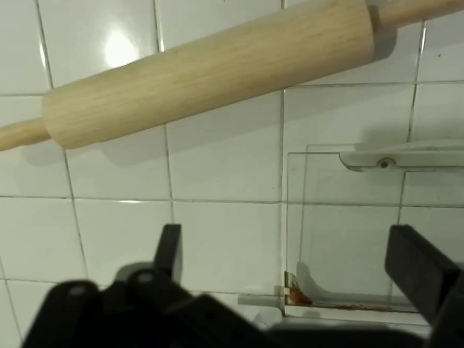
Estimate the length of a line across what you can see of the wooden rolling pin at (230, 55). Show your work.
True span ≈ 5.5 cm
Opposite edges: (223, 30), (244, 100)
Span in the image = √((244 - 223)² + (100 - 30)²) = 73 px
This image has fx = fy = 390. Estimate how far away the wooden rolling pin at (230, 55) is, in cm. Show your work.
Distance from the camera = focal length · true span / span in the image = 390 · 5.5 / 73 = 29.4 cm
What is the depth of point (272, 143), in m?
0.361
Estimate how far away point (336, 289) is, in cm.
40.4
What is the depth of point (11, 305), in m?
0.487
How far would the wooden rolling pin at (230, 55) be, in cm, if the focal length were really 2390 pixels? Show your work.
Distance from the camera = focal length · true span / span in the image = 2390 · 5.5 / 73 = 180.1 cm
